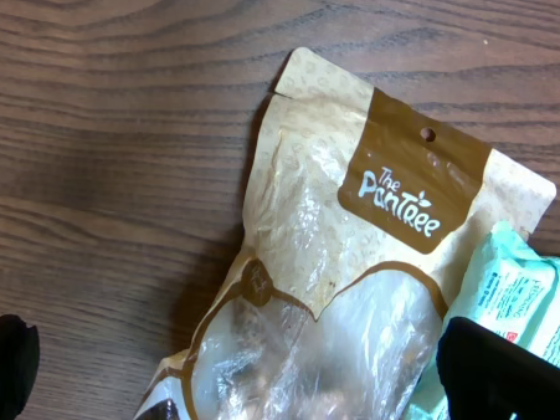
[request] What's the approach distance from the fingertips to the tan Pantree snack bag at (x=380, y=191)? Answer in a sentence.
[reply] Looking down the gripper's axis, the fingertips are behind the tan Pantree snack bag by 3.7 in.
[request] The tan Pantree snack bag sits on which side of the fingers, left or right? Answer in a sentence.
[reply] In this image, the tan Pantree snack bag sits on the gripper's right.
